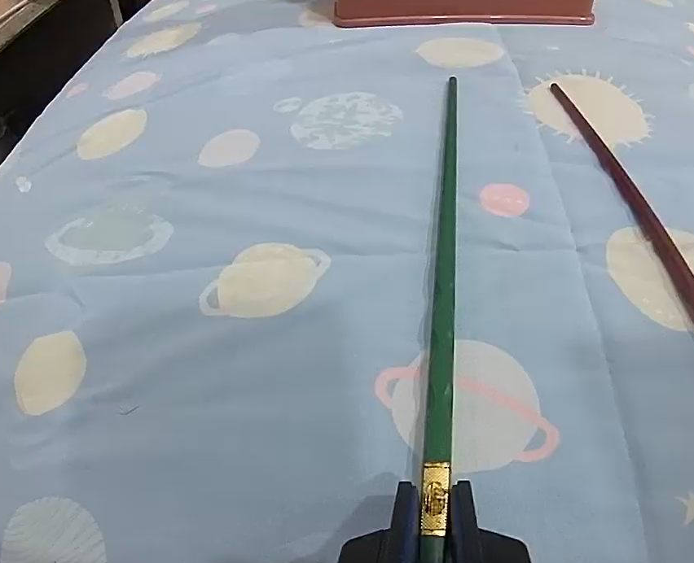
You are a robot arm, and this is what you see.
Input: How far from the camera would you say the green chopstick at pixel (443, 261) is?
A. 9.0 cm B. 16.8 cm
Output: B.
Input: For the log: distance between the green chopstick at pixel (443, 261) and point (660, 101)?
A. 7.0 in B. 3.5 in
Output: A.
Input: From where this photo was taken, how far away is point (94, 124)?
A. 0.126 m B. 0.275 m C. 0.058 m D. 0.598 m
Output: B.
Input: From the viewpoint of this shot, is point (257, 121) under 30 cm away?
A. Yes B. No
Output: A.
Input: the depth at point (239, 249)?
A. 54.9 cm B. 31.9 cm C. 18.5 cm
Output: C.
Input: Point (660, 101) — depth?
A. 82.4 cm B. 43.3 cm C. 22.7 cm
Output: C.
